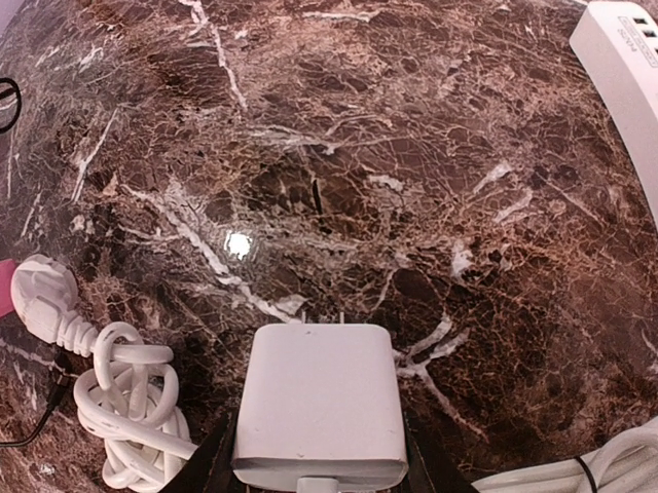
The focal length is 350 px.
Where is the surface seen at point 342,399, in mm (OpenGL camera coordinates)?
(6, -38, -82)

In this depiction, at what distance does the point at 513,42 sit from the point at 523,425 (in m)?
0.191

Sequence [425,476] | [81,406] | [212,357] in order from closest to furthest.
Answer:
[425,476] → [81,406] → [212,357]

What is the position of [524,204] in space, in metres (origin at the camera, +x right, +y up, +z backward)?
(0.090, 0.019, -0.136)

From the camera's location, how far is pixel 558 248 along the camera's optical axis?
12.9cm

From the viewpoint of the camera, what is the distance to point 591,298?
12.2cm

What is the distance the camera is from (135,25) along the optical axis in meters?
0.223

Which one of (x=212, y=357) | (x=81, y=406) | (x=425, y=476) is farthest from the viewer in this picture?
(x=212, y=357)

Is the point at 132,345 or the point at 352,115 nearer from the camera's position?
the point at 132,345

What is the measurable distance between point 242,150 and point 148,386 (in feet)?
0.408

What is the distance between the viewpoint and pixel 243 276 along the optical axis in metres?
0.159

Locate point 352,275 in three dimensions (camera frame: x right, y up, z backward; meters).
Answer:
(0.014, -0.012, -0.148)

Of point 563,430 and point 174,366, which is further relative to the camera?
point 174,366

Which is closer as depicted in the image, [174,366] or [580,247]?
[580,247]

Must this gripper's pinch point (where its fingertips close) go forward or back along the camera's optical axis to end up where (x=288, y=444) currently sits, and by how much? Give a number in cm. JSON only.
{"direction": "back", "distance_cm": 2.0}

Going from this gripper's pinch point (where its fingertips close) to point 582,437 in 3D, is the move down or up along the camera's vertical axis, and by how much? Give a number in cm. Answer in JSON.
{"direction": "down", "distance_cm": 3.3}

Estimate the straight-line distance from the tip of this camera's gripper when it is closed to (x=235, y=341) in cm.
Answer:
7.2

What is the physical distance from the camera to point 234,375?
15.1cm

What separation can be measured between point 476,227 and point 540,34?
0.127 metres

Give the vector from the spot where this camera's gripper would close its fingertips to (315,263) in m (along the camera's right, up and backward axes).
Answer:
(-0.002, 0.045, -0.059)

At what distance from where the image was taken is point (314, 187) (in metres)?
0.159

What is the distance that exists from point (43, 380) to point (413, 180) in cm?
26.4

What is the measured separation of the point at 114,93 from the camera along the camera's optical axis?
0.209 m

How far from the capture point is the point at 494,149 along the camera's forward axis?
0.471 feet

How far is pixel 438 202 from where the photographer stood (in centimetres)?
14.5

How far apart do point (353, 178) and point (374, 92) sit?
0.155ft

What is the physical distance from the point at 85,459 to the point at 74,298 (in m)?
0.120
